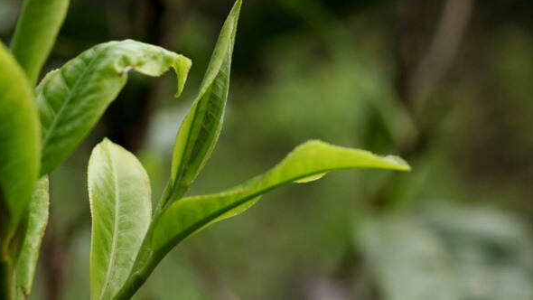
**Question:** If you measured the young green leaf located at (242, 201) with a tape, what would you get along its longest side?
[1] 0.080 m [2] 0.052 m
**Answer:** [2]

